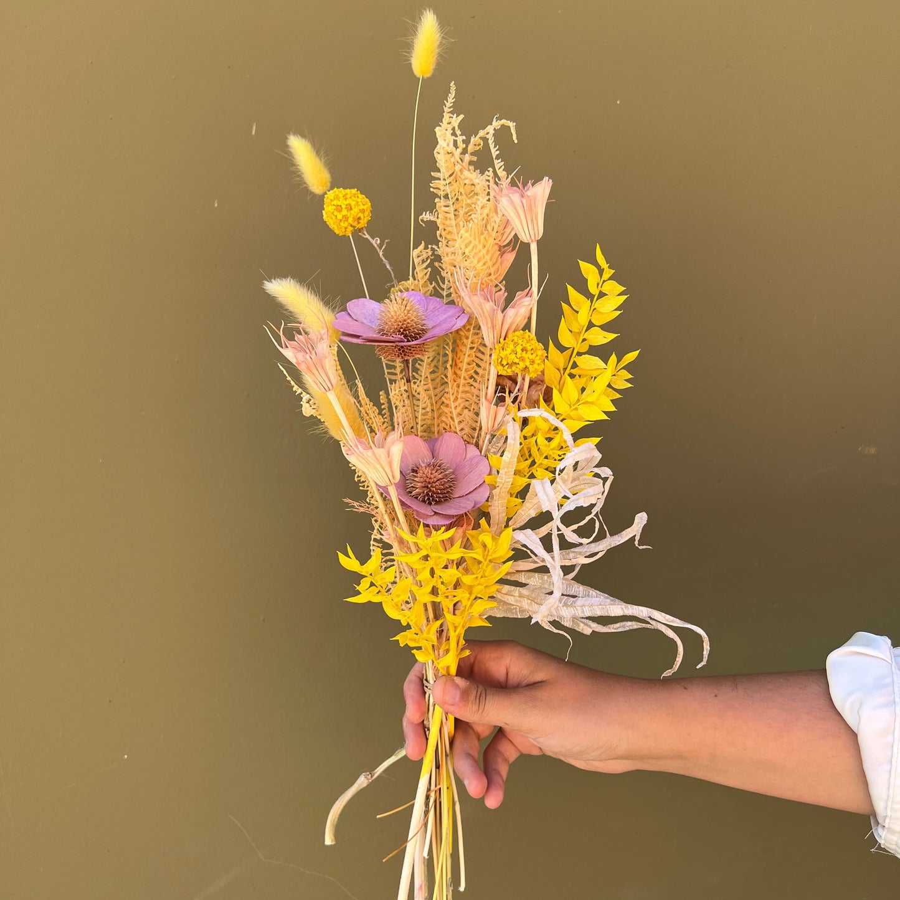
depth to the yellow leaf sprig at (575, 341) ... 755 mm
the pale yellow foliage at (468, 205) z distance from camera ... 742 mm
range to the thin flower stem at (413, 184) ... 881 mm
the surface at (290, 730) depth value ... 980 mm
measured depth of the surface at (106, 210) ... 902 mm
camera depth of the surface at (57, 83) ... 882 mm
